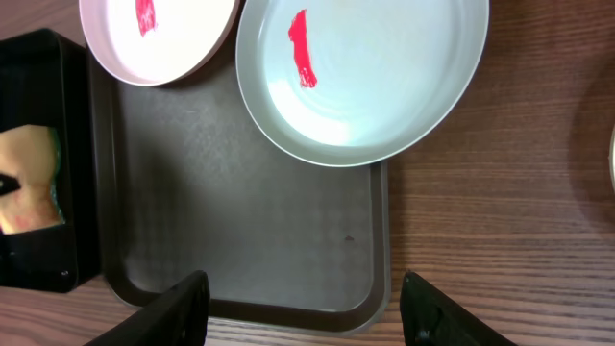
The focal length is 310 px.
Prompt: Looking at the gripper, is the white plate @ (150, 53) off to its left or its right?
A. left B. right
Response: A

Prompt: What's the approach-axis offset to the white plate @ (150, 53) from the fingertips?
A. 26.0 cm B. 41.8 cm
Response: A

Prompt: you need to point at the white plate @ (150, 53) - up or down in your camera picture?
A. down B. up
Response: B

